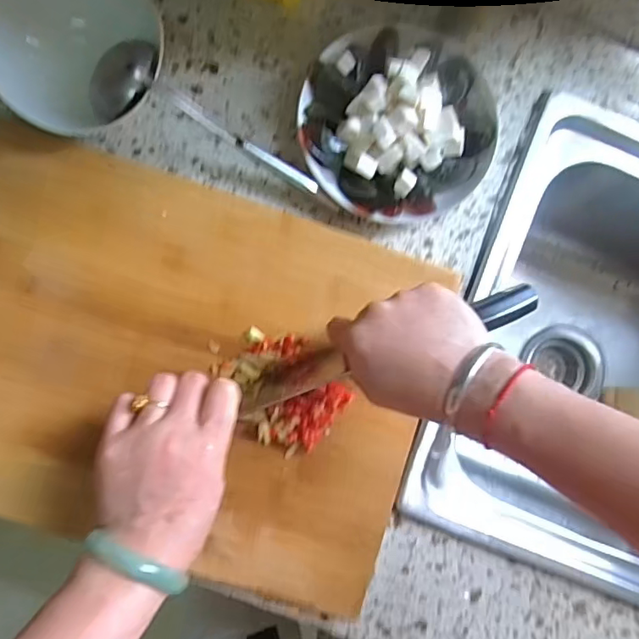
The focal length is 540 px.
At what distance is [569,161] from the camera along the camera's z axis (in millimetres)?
493

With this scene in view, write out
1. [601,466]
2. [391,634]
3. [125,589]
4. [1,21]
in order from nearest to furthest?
[601,466] → [125,589] → [1,21] → [391,634]

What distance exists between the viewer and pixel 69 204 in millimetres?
419

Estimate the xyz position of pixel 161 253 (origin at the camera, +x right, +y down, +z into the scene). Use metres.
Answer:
(-0.125, -0.052, 0.425)

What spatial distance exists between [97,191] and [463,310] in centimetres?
29.5

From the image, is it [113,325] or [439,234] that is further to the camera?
[439,234]

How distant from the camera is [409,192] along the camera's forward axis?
44.5 centimetres

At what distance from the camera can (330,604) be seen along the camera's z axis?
1.382 feet

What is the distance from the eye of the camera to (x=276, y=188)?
46.3 cm

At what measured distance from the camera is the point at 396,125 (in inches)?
16.77

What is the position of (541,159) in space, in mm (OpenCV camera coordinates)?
(201, -145, 485)

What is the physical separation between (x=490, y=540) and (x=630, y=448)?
22.8cm

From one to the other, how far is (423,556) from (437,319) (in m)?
0.231

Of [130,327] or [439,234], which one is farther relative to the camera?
[439,234]

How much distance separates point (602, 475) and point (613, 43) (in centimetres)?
42.4

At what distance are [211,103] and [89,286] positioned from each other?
0.188 metres

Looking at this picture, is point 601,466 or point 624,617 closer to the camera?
point 601,466

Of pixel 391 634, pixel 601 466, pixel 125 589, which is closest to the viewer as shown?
pixel 601 466

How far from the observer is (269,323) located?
1.413 feet

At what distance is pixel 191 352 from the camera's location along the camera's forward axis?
422mm

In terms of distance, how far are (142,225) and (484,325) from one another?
0.270 meters

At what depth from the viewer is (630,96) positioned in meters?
0.492

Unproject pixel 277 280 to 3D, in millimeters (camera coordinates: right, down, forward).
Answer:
(-34, -32, 438)
